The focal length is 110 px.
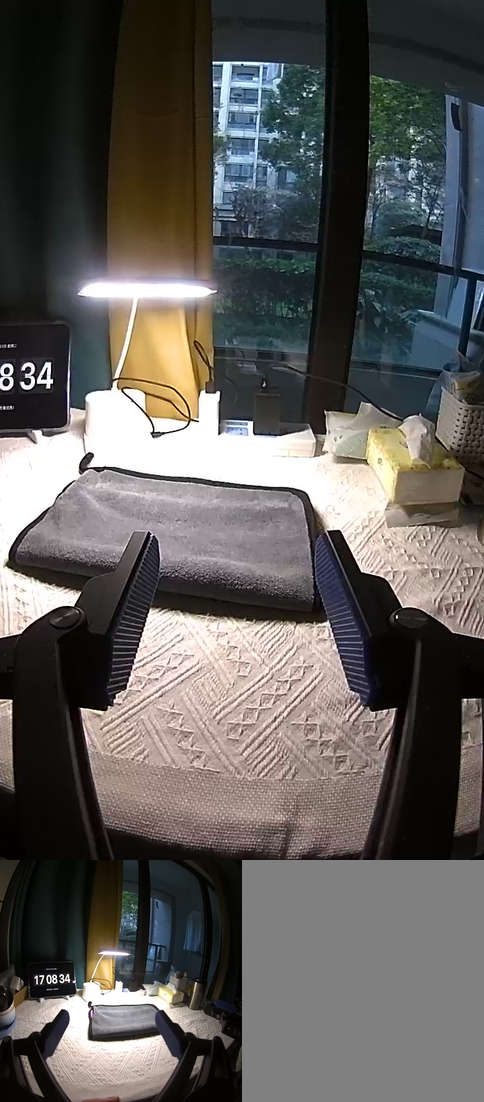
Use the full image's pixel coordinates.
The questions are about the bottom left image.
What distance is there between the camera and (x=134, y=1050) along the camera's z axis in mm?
285

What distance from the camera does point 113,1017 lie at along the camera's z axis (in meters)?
0.42

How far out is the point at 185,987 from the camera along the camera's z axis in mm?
743

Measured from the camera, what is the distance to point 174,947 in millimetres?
2251

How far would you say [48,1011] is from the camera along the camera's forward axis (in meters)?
0.39

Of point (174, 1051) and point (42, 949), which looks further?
point (42, 949)

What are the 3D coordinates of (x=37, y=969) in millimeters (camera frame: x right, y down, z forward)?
(-418, -61, 460)

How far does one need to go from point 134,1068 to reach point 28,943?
0.72m

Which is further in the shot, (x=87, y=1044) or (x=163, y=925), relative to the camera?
(x=163, y=925)

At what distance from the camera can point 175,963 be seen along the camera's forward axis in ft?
7.56

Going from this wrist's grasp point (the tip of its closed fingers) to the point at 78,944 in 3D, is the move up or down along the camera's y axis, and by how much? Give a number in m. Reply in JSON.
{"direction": "up", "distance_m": 0.226}

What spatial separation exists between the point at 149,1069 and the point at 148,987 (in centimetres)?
54.0

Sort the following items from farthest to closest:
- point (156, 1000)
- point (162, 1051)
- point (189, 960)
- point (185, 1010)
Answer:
point (189, 960), point (156, 1000), point (185, 1010), point (162, 1051)

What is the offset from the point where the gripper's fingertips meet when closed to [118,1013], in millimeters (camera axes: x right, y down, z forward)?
(0, 97, 315)

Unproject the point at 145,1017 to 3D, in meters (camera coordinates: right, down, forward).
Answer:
(0.101, 0.148, 0.442)

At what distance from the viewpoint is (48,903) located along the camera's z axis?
1.328 feet

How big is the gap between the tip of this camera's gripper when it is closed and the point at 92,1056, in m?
0.21

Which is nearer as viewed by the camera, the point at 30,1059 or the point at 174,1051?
the point at 30,1059

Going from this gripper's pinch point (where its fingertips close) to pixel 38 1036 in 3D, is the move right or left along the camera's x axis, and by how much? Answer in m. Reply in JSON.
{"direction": "left", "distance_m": 0.051}

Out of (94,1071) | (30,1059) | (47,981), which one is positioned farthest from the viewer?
(47,981)

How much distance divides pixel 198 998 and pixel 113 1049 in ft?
1.59

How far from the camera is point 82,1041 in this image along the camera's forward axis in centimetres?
29.2

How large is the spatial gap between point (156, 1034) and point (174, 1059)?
0.12m

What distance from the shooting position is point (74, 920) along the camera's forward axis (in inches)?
18.97

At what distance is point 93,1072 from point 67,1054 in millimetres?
86

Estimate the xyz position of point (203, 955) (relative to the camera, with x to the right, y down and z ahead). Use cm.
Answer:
(93.5, -27.2, 100.5)

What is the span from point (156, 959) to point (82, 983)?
2.24 metres
